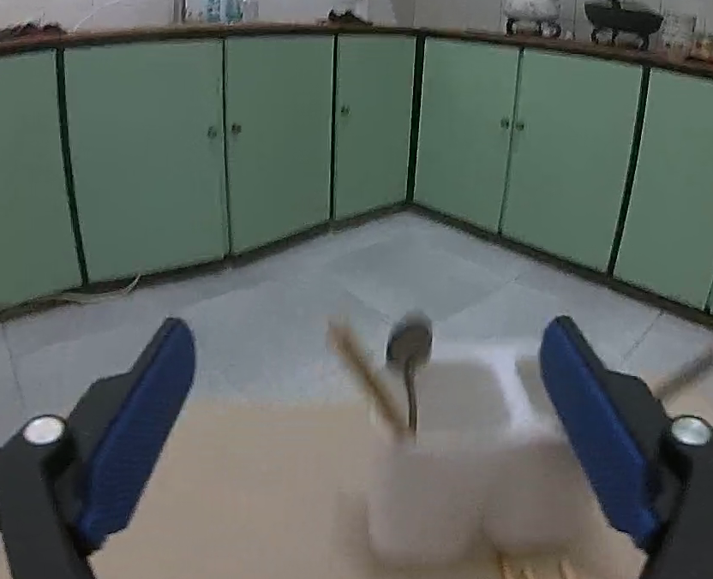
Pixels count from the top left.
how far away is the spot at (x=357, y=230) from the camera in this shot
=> Approx. 2.024 m
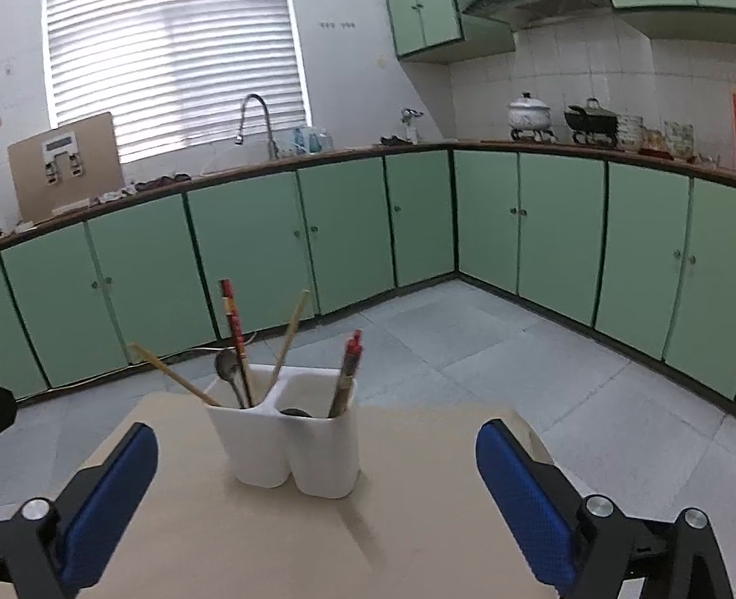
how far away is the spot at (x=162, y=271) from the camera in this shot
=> Approx. 1.464 m
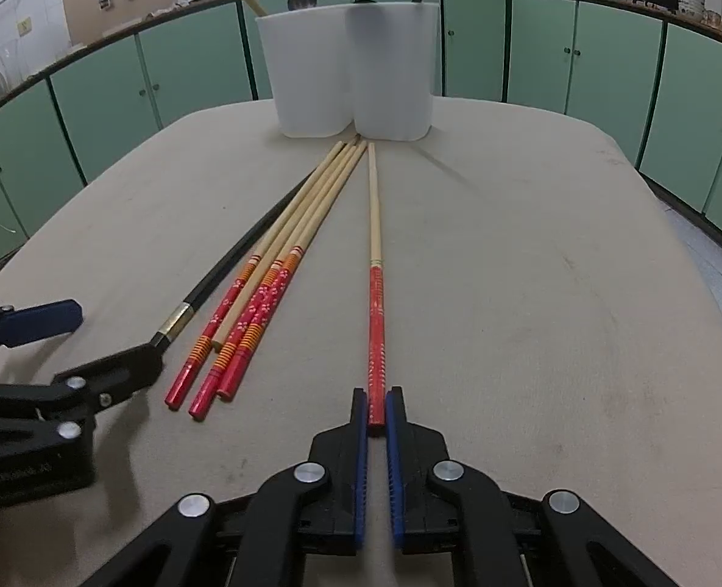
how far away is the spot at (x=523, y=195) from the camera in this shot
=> Approx. 0.216 m
